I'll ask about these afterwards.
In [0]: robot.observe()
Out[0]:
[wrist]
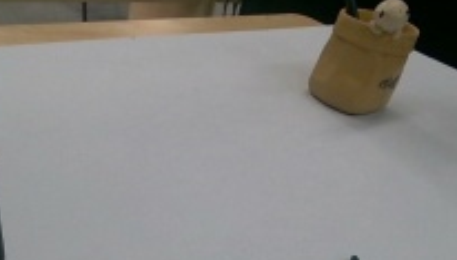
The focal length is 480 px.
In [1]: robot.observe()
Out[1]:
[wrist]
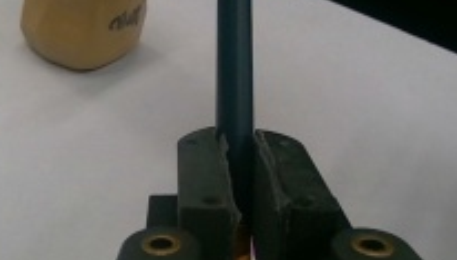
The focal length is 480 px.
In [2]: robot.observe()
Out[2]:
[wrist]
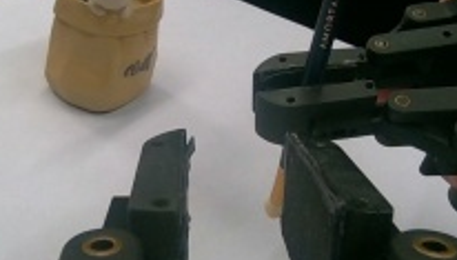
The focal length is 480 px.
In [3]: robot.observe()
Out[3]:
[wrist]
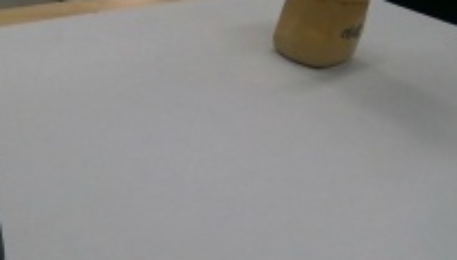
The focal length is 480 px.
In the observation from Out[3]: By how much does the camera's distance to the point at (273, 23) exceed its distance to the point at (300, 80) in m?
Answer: 0.118 m
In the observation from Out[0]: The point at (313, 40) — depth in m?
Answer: 0.623 m
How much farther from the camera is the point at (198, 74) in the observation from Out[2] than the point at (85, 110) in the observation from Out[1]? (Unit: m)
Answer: 0.141 m
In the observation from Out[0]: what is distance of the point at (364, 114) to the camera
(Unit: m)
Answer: 0.450 m
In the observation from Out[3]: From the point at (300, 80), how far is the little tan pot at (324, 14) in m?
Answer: 0.061 m
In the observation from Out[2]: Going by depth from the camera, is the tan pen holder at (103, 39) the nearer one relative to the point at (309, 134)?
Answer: No
